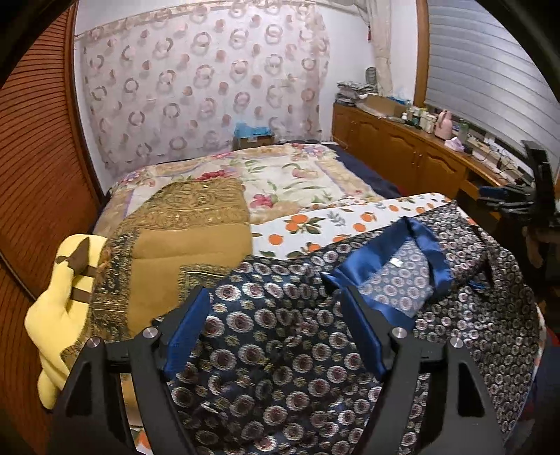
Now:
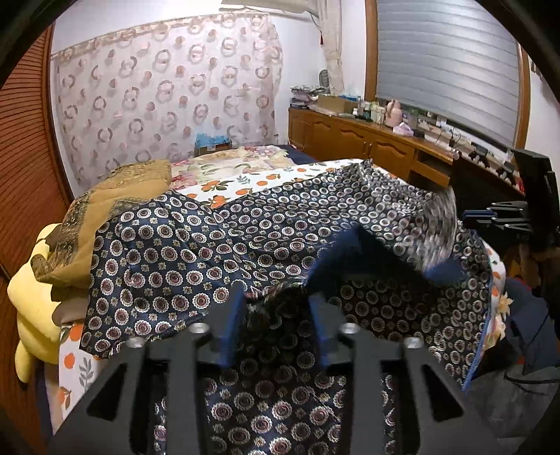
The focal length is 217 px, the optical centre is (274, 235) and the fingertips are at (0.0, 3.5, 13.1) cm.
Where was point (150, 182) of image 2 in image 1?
[227, 229]
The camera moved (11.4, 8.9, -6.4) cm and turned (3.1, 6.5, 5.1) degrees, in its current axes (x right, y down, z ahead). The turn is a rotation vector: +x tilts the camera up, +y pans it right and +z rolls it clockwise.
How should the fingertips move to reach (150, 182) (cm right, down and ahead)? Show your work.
Match in image 1: (227, 229)
Lens distortion: too large to triangulate
Depth by eye ~ 27.8 cm
Right of the camera ~ -18.5 cm
Down from the camera ~ -7.8 cm
From the fingertips = (right, down, depth) - fingertips = (-18.5, -7.8, 27.8) - (0.0, 3.5, 13.1) = (-18.5, -11.3, 14.7) cm
Would closing now pinch that exact spot? no
